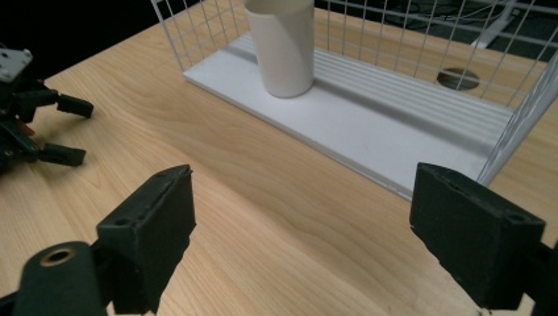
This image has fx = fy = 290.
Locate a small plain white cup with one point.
(283, 49)

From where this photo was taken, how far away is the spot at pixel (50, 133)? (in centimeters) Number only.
40

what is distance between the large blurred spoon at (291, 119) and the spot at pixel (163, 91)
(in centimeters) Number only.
not in this picture

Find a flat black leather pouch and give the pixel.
not in view

